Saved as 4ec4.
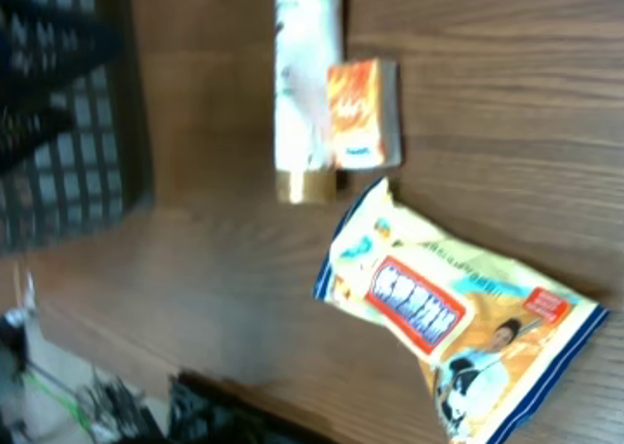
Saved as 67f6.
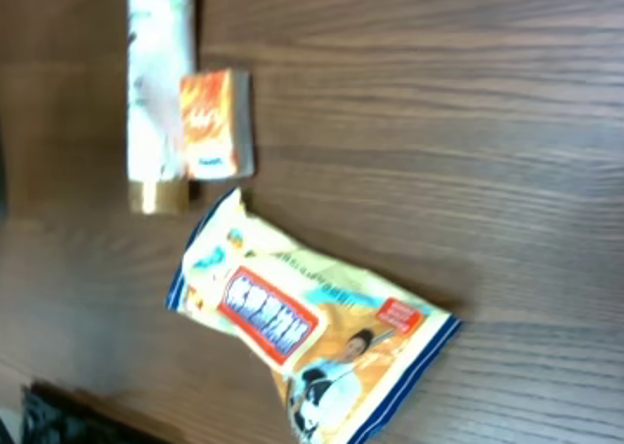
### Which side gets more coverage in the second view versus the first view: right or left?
right

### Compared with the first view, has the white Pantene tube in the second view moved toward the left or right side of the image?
left

